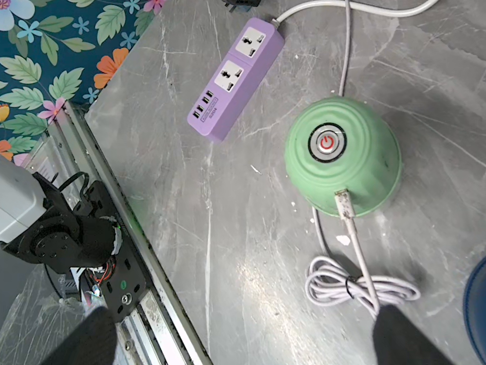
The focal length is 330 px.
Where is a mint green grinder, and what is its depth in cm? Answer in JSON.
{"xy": [342, 145], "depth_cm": 24.0}
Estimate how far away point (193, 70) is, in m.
0.510
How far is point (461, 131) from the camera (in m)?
0.301
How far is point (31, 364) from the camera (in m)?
0.493
